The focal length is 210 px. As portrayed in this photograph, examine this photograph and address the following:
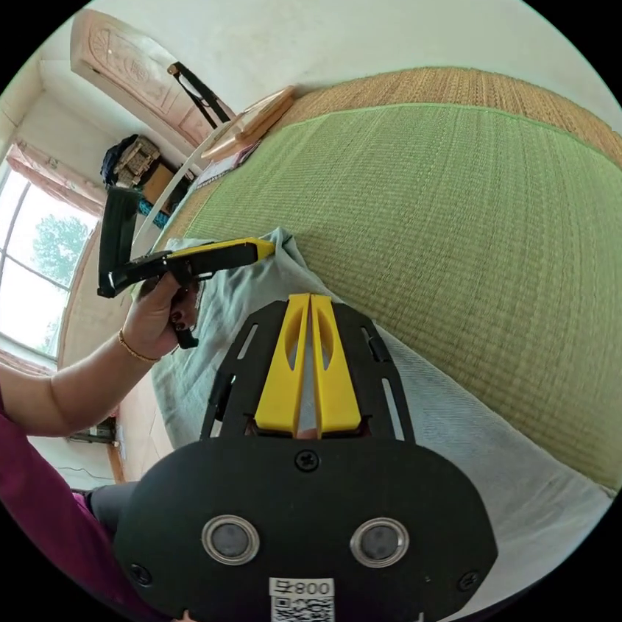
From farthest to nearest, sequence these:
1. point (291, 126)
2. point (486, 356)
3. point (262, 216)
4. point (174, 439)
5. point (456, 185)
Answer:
point (291, 126) > point (262, 216) > point (174, 439) > point (456, 185) > point (486, 356)

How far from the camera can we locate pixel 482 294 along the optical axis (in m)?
0.146

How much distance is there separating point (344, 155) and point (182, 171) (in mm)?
863

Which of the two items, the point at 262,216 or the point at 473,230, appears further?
the point at 262,216

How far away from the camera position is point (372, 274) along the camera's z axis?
0.679 feet

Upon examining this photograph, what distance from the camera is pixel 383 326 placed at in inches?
7.31

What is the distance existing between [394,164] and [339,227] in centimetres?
13.0

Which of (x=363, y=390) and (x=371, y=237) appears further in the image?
(x=371, y=237)

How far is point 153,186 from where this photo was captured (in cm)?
152.8

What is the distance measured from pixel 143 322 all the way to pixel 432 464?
0.863ft

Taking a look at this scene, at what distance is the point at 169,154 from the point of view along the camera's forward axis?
136.8cm

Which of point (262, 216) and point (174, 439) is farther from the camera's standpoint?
point (262, 216)

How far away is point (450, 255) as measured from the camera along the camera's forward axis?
0.558 ft

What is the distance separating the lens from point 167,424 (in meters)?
0.258

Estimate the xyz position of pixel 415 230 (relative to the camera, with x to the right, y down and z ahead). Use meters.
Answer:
(0.113, -0.085, 0.196)

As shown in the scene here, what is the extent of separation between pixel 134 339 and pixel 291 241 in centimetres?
23.6

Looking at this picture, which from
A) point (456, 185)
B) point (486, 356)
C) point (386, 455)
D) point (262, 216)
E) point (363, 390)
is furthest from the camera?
point (262, 216)

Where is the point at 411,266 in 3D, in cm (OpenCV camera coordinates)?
(10.0, -4.4, 18.8)

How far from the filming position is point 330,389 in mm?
71

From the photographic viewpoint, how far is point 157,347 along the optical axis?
0.208 metres

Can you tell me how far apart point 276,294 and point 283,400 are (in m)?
0.193

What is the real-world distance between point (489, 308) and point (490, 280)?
26 mm

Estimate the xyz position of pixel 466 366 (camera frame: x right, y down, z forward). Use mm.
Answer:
(128, 47, 139)
